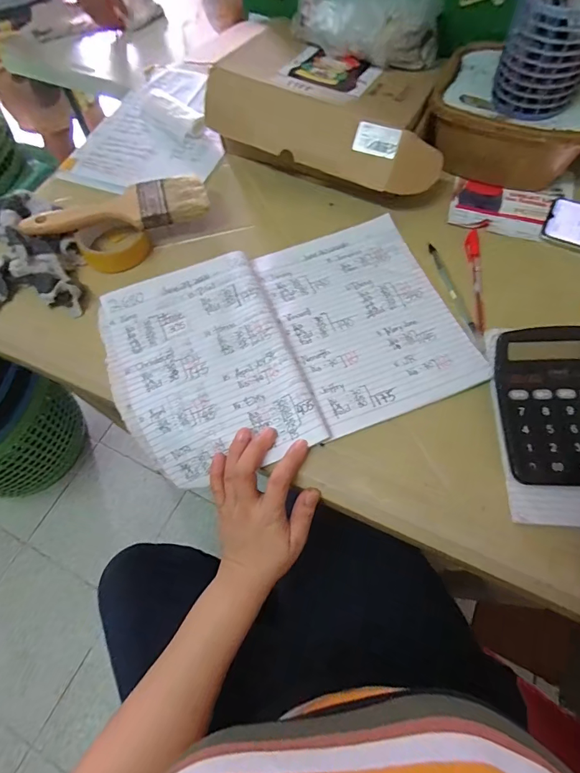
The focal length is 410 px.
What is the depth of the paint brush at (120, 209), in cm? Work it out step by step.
Edges: (19, 227), (208, 196)
Actual span across the line of sight ≈ 23.3 cm
Apparent span = √((208 − 19)² + (227 − 196)²) = 192 px
Depth = focal length × actual span ÷ apparent span = 410 × 23.3 ÷ 192 = 49.8 cm
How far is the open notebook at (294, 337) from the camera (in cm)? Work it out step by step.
Edges: (114, 403), (437, 292)
Actual span across the line of sight ≈ 37.9 cm
Apparent span = √((437 − 114)² + (403 − 292)²) = 342 px
Depth = focal length × actual span ÷ apparent span = 410 × 37.9 ÷ 342 = 45.4 cm
